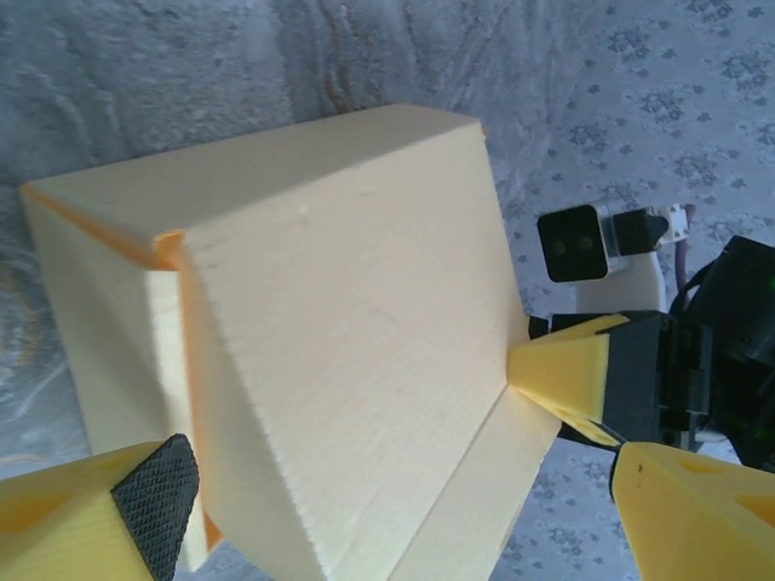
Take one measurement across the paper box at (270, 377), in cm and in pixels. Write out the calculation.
True size ≈ 16.3 cm
Edges: (86, 425), (523, 312)
Size in pixels = √((523 − 86)² + (425 − 312)²) = 451 px
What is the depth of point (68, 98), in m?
0.093
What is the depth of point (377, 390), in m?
0.126
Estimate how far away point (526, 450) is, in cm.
20.6
